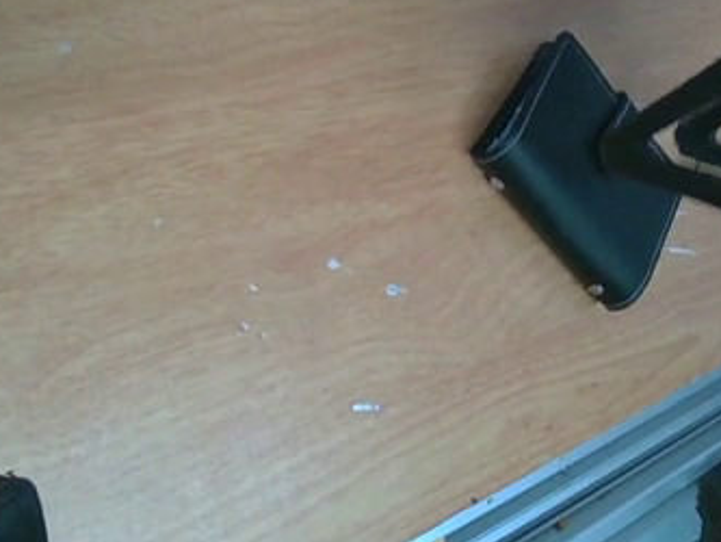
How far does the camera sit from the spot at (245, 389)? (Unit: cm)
29 cm
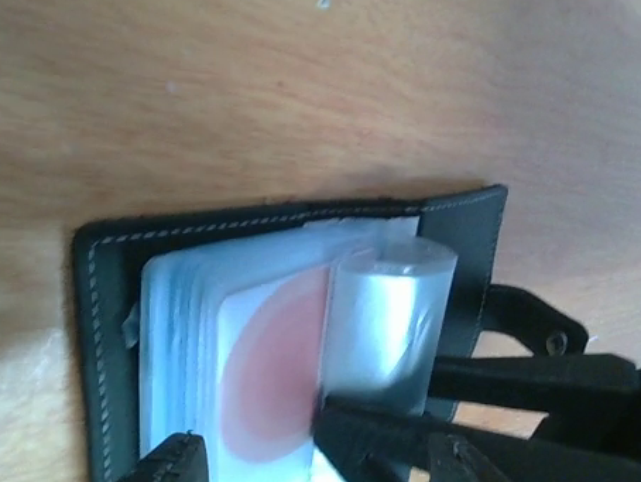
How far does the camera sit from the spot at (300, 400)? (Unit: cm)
14 cm
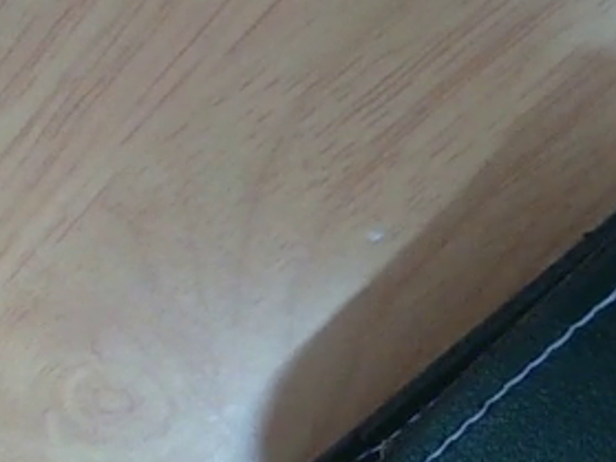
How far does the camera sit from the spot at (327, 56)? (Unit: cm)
10 cm
